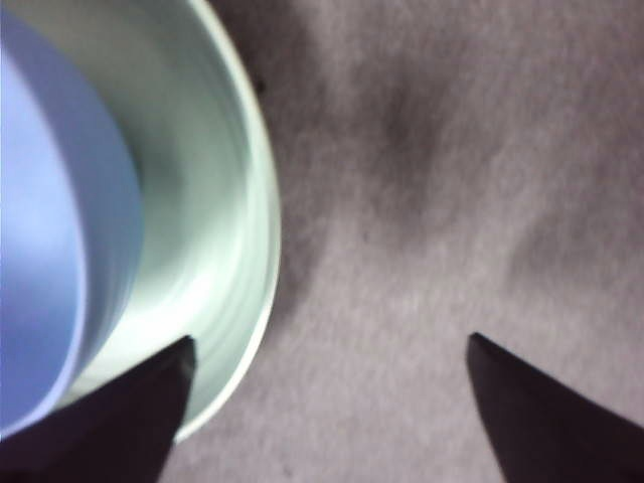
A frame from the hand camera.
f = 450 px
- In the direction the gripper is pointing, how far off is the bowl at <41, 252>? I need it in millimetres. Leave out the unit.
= 57
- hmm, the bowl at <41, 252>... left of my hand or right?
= left
